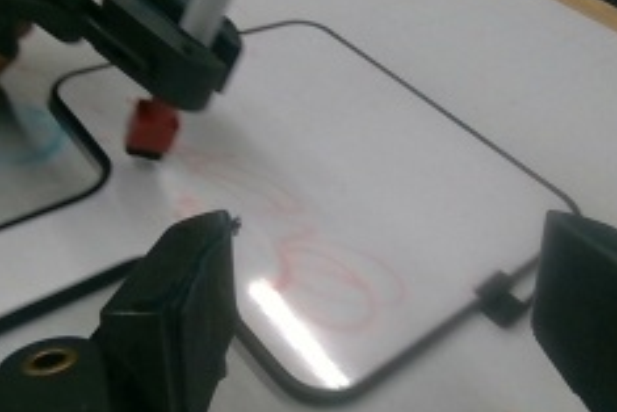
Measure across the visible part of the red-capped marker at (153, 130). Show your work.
Real size ≈ 1.5 cm
Endpoints: (132, 120), (172, 140)
Size in the image = √((172 − 132)² + (140 − 120)²) = 45 px
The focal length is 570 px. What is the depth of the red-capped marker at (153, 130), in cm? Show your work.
Distance = focal length × real size ÷ size in the image = 570 × 1.5 ÷ 45 = 19.0 cm
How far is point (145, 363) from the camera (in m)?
0.071
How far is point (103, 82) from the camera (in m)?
0.267
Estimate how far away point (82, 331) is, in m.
0.178
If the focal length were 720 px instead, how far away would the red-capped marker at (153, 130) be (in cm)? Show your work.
Distance = focal length × real size ÷ size in the image = 720 × 1.5 ÷ 45 = 24.0 cm
